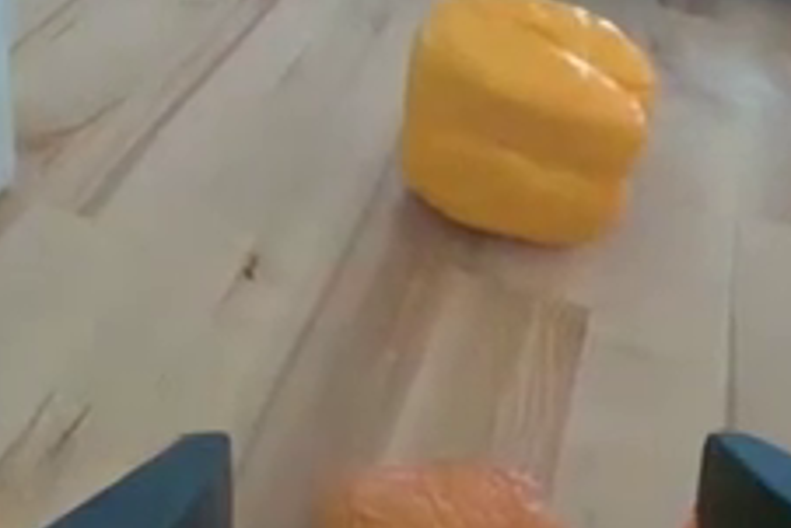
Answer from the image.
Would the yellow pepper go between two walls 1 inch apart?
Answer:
no
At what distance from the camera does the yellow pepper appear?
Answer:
13 inches
